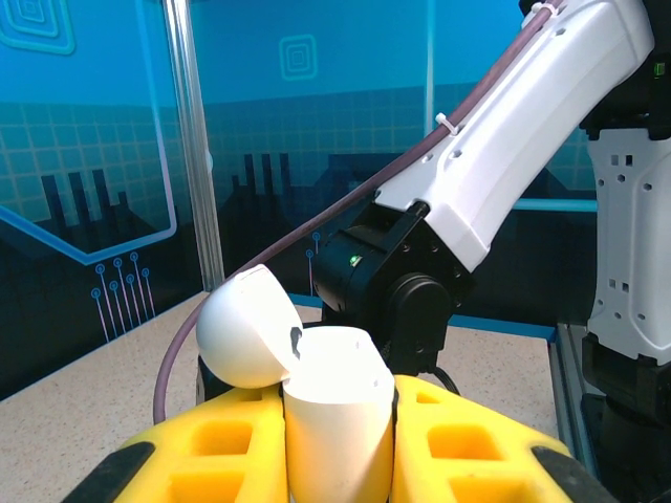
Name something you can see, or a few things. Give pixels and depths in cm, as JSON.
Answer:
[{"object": "lid-open white charging case", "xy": [332, 392], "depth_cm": 7.0}]

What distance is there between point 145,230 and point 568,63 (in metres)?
0.774

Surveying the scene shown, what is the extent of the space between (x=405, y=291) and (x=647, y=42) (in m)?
0.208

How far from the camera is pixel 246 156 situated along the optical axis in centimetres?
86.0

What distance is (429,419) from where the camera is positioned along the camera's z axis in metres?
0.069

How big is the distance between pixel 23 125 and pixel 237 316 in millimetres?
716

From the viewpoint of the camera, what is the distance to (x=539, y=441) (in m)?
0.062

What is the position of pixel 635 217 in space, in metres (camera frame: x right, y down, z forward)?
(0.226, -0.025, 0.304)

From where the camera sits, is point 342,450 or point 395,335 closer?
point 342,450

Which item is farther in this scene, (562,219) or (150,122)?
(150,122)

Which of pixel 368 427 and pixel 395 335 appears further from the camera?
pixel 395 335

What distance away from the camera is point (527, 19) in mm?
264

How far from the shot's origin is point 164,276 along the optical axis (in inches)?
33.68

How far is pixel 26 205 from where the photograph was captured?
60.7 centimetres

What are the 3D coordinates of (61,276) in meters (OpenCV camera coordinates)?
(-0.448, 0.041, 0.660)

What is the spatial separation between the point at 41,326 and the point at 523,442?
763 mm

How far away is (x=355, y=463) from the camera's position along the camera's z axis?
6.9 cm

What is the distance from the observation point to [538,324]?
0.716 meters
